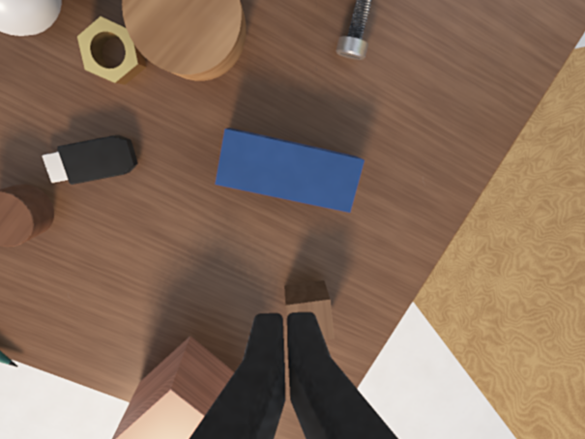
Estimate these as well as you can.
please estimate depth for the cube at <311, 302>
about 20.8 cm

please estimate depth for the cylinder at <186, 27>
about 16.1 cm

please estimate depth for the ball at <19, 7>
about 15.6 cm

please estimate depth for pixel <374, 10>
about 19.3 cm

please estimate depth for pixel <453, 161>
about 21.6 cm

